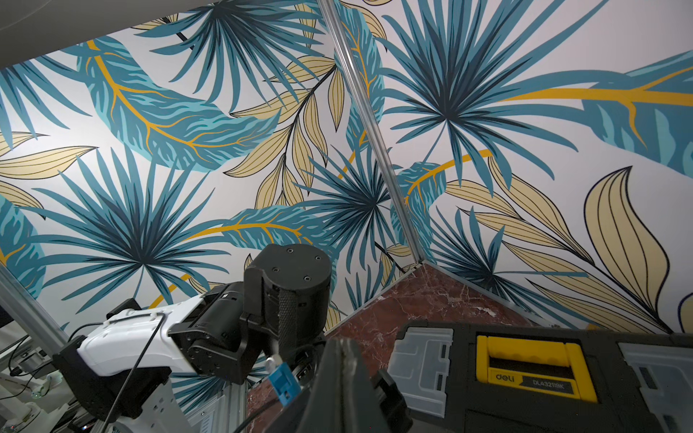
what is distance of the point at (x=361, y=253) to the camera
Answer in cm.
around 89.2cm
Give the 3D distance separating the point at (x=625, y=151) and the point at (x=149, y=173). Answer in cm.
around 93.1cm
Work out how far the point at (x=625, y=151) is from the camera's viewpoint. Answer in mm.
around 326mm
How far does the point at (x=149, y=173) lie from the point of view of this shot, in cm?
around 63.1cm
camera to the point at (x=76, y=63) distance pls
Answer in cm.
around 55.7cm
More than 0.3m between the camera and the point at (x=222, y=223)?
yes
